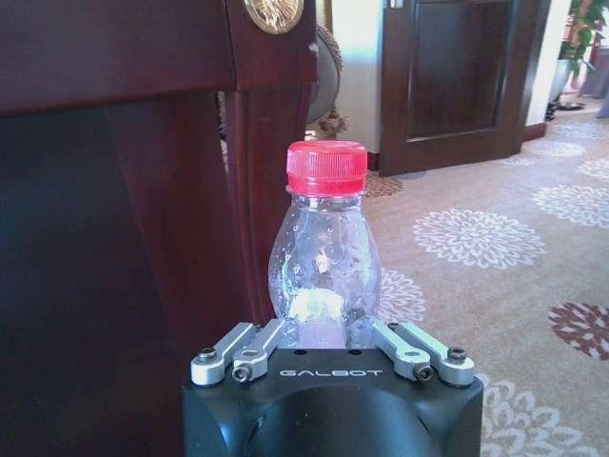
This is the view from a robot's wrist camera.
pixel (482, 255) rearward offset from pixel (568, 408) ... 0.5 metres.
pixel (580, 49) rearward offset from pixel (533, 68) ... 0.6 metres.
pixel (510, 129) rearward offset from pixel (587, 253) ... 0.8 metres.
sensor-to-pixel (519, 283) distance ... 1.1 metres.
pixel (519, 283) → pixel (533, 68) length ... 1.4 metres.
